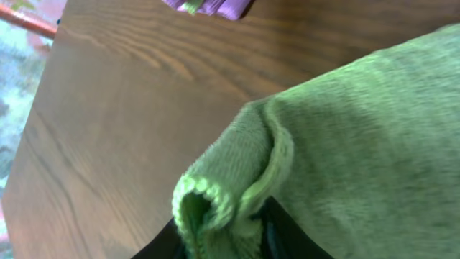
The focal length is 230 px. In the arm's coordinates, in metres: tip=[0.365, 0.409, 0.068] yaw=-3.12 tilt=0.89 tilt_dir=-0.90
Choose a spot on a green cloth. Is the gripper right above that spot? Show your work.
Green cloth: pixel (342, 146)
Going straight down, the gripper lands at: (296, 203)
Gap right in the image ≈ 0.035 m
Gap up in the image ≈ 0.033 m
Image right, in the arm's axes = (cos(yaw), sin(yaw)) = (cos(-3.12), sin(-3.12)) = (-1.000, -0.022)
Image up, in the arm's axes = (-sin(yaw), cos(yaw)) = (0.022, -1.000)
Move = gap right × image right + gap up × image up = 0.035 × (-1.000, -0.022) + 0.033 × (0.022, -1.000) = (-0.034, -0.034) m
Goal = tip + move = (0.365, 0.409) + (-0.034, -0.034) = (0.331, 0.375) m
Distance to move = √((-0.034)² + (-0.034)²) = 0.048 m
Lined up (within 0.02 m)? 0.048 ≥ 0.02, so no
